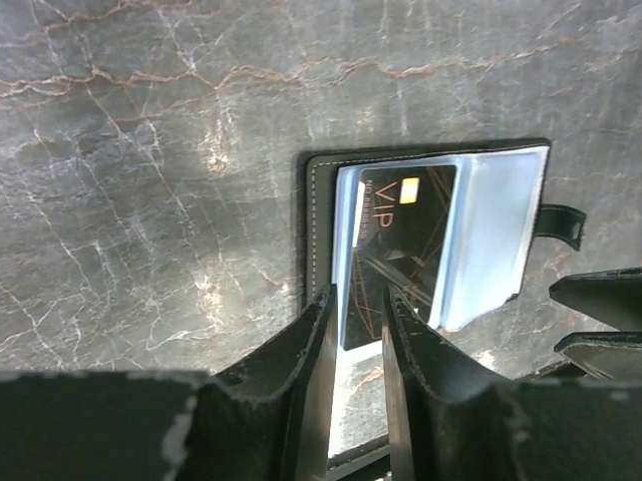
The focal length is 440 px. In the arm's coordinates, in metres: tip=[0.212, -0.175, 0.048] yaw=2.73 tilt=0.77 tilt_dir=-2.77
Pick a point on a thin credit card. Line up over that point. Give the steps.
Thin credit card: at (403, 192)
Where the gripper would land: (307, 259)
Error right in the picture ~ 0.042 m
Error up in the picture ~ 0.024 m
Picture right, in the arm's axes = (cos(yaw), sin(yaw)) = (cos(2.73), sin(2.73)) = (-0.916, 0.400)
Picture up, in the arm's axes = (-sin(yaw), cos(yaw)) = (-0.400, -0.916)
Move = error right * picture right + error up * picture up = 0.042 * (-0.916, 0.400) + 0.024 * (-0.400, -0.916) = (-0.048, -0.005) m
Target = tip + move = (0.212, -0.175) + (-0.048, -0.005) = (0.164, -0.180) m
Distance to move = sqrt((-0.048)**2 + (-0.005)**2) = 0.048 m
Already lined up (within 0.02 m)? 0.048 >= 0.02, so no
